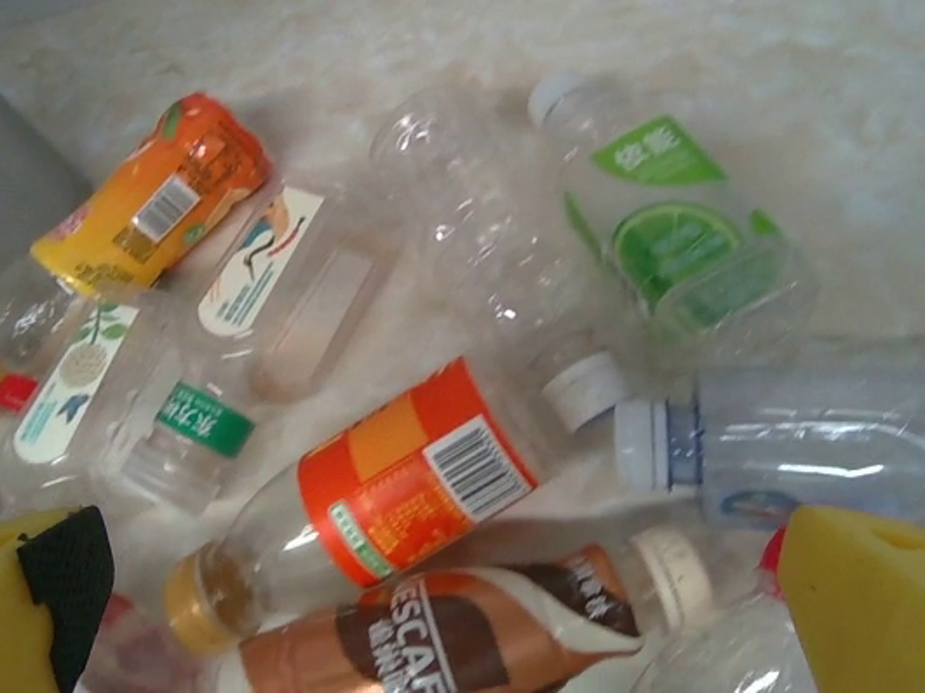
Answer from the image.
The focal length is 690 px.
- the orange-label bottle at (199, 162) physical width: 2in
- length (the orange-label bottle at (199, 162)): 5in
